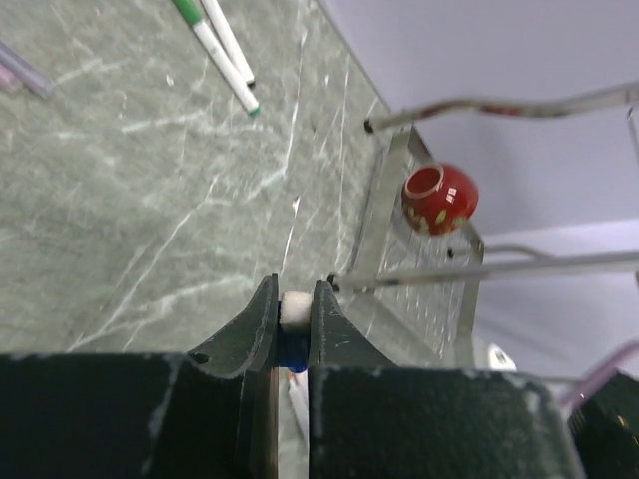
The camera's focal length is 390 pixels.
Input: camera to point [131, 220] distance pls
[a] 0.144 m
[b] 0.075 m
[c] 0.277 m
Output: [c]
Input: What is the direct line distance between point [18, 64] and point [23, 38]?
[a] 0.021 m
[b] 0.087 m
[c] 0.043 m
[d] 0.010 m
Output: [a]
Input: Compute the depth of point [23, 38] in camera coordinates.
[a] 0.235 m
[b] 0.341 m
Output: [a]
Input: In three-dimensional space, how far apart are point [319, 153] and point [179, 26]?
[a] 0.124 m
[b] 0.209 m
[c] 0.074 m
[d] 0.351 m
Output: [b]
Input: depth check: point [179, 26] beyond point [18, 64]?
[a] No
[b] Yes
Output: [b]
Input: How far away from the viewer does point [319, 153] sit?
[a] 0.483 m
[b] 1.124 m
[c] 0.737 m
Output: [a]
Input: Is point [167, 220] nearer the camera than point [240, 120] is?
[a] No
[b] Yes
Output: [b]
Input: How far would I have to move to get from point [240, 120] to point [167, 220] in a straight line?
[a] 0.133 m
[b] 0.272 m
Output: [a]
